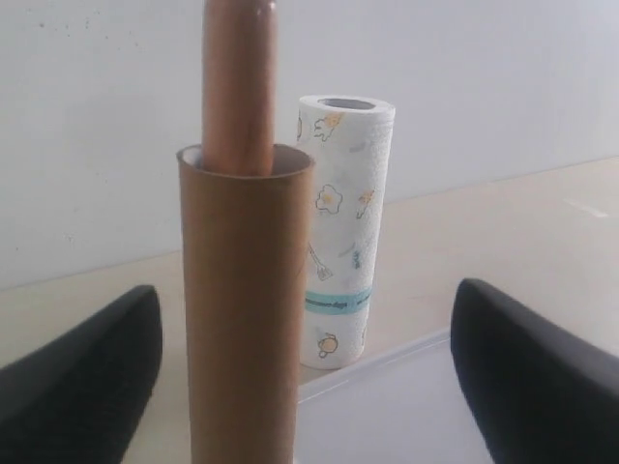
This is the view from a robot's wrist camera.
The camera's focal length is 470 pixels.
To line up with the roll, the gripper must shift right.
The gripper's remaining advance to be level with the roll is 26.5 cm.
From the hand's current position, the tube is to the left.
